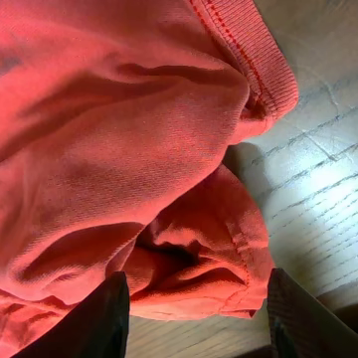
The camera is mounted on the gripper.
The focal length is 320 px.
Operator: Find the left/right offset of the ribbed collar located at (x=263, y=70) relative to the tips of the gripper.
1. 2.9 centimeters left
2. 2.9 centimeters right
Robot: 2
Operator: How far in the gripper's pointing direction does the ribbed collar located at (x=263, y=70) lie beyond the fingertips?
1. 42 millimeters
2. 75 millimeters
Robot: 2
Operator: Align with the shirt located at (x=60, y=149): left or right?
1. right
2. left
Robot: 2
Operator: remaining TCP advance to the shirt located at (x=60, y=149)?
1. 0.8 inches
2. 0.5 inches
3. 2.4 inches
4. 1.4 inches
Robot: 3
